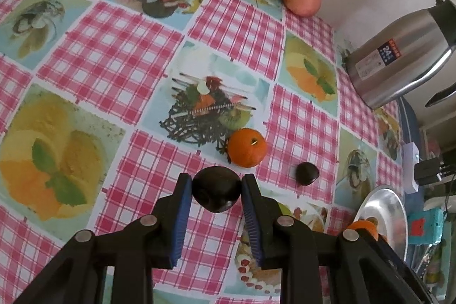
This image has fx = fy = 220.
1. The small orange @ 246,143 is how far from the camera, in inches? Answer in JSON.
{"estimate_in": 7.5}
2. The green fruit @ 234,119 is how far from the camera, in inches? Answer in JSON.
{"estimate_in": 9.0}
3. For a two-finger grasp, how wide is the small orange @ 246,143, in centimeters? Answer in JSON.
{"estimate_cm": 3.6}
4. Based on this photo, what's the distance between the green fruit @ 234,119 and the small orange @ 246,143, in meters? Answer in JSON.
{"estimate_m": 0.044}
